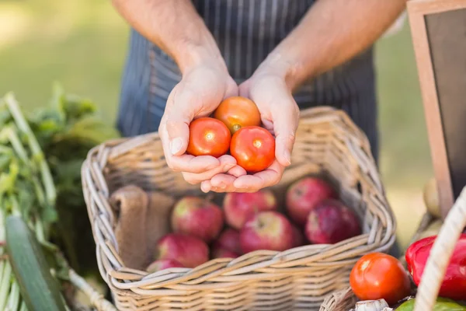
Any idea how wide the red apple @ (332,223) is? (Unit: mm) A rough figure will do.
75

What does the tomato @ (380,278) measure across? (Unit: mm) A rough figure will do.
72

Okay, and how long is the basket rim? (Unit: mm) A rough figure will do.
373

